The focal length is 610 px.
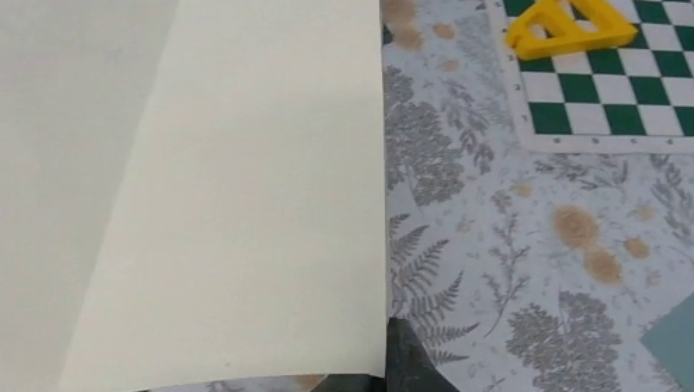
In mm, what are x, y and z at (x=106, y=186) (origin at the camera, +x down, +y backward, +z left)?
(-2, -153, 58)

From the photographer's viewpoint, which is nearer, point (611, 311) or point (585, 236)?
point (611, 311)

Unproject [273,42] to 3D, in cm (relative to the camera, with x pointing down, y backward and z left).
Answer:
(-4.1, -17.2, 2.0)

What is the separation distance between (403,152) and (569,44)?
21.1cm

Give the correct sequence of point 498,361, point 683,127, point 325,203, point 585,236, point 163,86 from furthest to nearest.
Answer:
point 683,127 > point 585,236 > point 498,361 > point 163,86 > point 325,203

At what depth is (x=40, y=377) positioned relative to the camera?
0.400 ft

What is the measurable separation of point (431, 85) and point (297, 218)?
454 mm

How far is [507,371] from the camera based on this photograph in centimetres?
41.9

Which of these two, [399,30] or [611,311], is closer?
[611,311]

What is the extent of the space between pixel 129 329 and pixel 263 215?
0.118ft

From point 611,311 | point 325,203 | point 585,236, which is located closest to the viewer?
point 325,203

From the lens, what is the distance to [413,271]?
0.46m

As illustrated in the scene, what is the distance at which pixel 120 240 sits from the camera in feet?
0.46

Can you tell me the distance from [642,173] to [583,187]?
63 mm

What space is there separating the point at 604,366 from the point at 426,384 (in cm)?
38.4

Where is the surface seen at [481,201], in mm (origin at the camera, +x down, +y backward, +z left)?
(5, -498, -111)

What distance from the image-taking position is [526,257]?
0.47 m

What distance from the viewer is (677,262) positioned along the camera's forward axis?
480mm

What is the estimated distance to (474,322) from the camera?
1.439 feet

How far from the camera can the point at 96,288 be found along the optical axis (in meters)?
0.13

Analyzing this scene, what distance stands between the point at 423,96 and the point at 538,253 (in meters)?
0.18

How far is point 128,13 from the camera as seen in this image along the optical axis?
19.0 cm

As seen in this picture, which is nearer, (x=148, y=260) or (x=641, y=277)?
(x=148, y=260)
